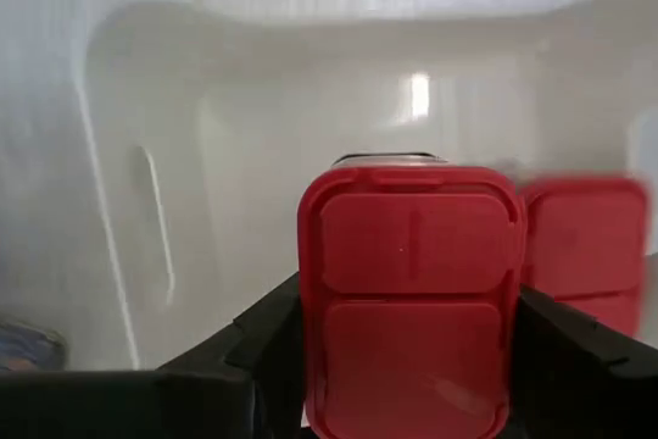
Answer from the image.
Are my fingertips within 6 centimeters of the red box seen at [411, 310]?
yes
